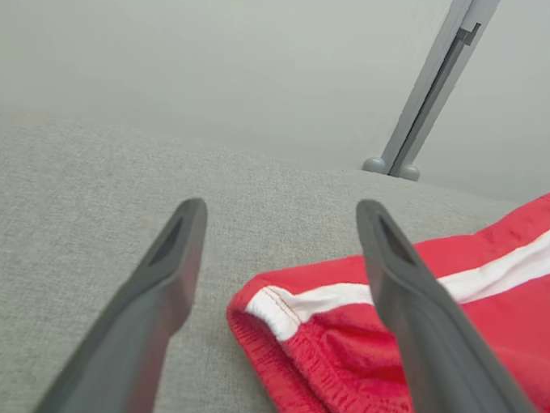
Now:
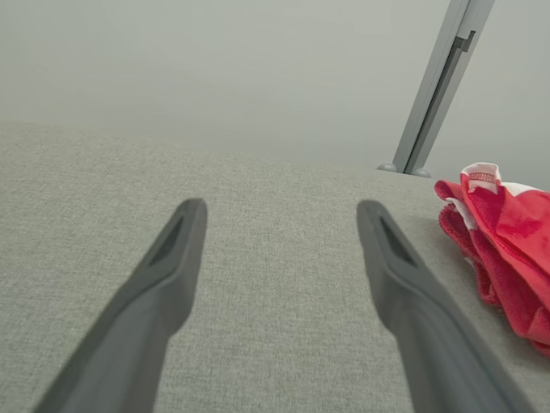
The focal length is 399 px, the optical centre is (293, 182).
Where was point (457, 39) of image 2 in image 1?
[460, 31]
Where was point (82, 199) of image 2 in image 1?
[32, 210]
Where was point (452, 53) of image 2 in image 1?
[454, 45]
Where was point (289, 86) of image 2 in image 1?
[277, 69]
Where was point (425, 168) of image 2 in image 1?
[414, 165]
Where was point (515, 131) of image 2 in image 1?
[509, 132]
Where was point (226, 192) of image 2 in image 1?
[206, 203]
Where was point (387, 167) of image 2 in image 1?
[376, 161]
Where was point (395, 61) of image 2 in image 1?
[394, 50]
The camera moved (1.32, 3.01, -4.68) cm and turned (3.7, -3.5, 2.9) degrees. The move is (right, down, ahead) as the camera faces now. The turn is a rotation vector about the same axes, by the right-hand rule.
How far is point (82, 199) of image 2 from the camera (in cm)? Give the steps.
In image 1: (32, 210)
Lens distortion: small
Corrected for the turn = (32, 210) rotated by (-3.7, 3.5, -2.9) degrees = (66, 247)
Disparity in y = 247 - 199 = 48 px
Pixels from centre = 247 - 182 = 65 px
Depth = (focal length * move down - pixels from centre * move ahead) / disparity = (399 * 3.01 - 65 * (-4.68)) / 48 = (1200.99 - (-304.2)) / 48 = 1505.19 / 48 = 31.4 cm
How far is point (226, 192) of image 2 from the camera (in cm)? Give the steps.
In image 1: (206, 203)
Lens distortion: small
Corrected for the turn = (206, 203) rotated by (-3.7, 3.5, -2.9) degrees = (233, 232)
Disparity in y = 232 - 192 = 40 px
Pixels from centre = 232 - 182 = 50 px
Depth = (focal length * move down - pixels from centre * move ahead) / disparity = (399 * 3.01 - 50 * (-4.68)) / 40 = (1200.99 - (-234)) / 40 = 1434.99 / 40 = 35.9 cm
